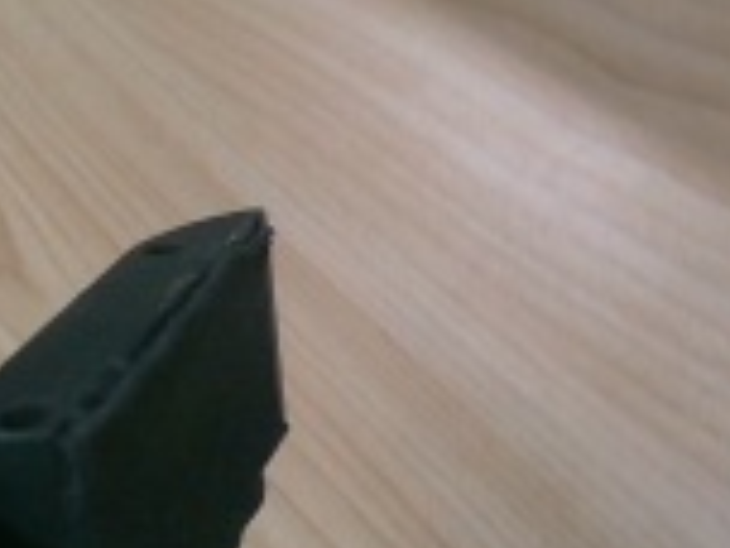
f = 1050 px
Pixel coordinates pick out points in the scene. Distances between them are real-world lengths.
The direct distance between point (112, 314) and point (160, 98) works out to 155 mm.
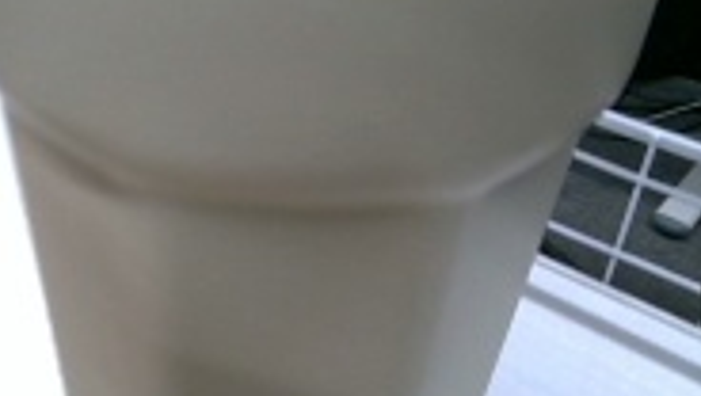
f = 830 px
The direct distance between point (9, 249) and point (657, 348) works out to 183 mm.
